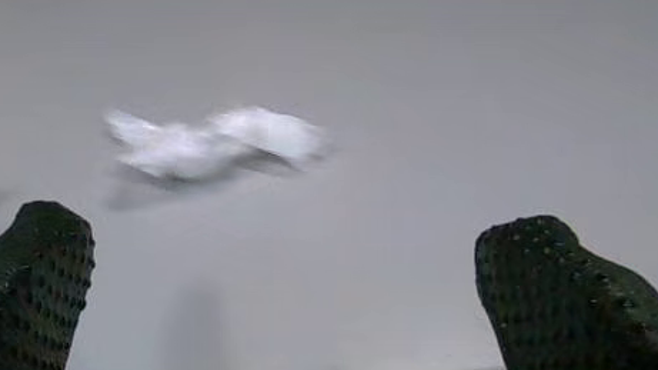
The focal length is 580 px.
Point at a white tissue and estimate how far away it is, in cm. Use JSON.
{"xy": [186, 152], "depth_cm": 28.7}
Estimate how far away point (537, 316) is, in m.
0.083
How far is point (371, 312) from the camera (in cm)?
20.8
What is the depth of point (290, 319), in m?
0.207
